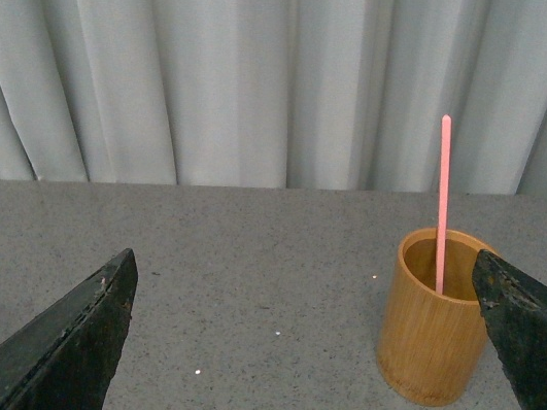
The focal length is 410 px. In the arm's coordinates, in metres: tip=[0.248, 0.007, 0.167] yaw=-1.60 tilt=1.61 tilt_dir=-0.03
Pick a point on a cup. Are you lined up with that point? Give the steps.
Cup: pixel (433, 338)
Where the gripper would land if lowered vertically: below the picture
Error right in the picture ≈ 0.113 m
Error up in the picture ≈ 0.131 m
Picture right, in the arm's axes = (cos(yaw), sin(yaw)) = (cos(-1.60), sin(-1.60)) = (-0.029, -1.000)
Picture up, in the arm's axes = (-sin(yaw), cos(yaw)) = (1.000, -0.029)
Move = error right × picture right + error up × picture up = 0.113 × (-0.029, -1.000) + 0.131 × (1.000, -0.029) = (0.128, -0.117) m
Target = tip + move = (0.248, 0.007) + (0.128, -0.117) = (0.376, -0.110) m
Length of the move = √(0.128² + (-0.117)²) = 0.173 m
Lined up (within 0.02 m)? 0.173 ≥ 0.02, so no
